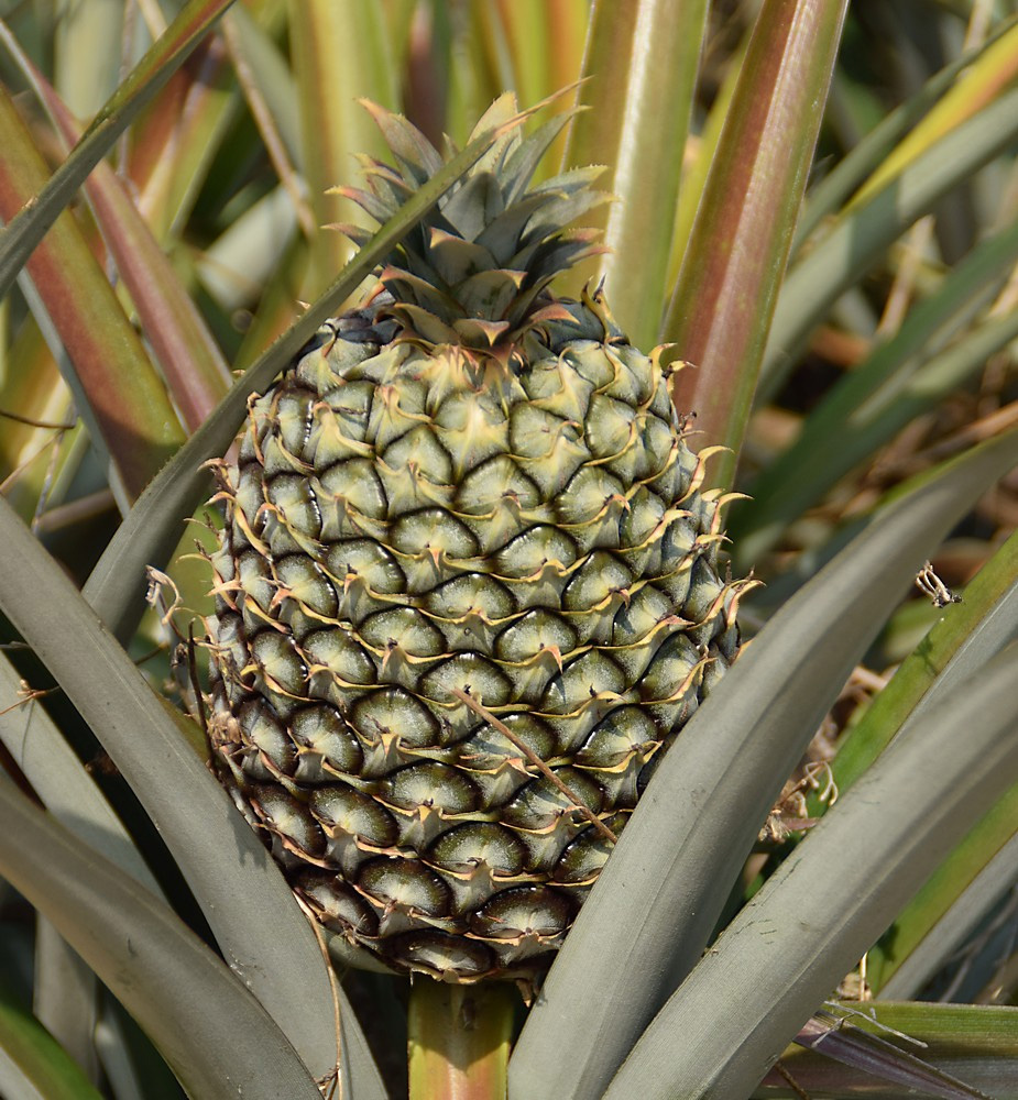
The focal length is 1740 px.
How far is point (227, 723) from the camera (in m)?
0.478
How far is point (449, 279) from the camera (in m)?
0.465
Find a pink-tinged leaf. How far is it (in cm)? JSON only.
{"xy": [151, 285], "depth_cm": 56.8}
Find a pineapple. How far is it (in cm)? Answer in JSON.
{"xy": [460, 584], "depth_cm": 45.1}
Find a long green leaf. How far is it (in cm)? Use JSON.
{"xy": [226, 419], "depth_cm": 45.4}
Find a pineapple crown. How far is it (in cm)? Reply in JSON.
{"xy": [477, 231], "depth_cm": 46.5}
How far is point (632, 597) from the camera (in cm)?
46.3
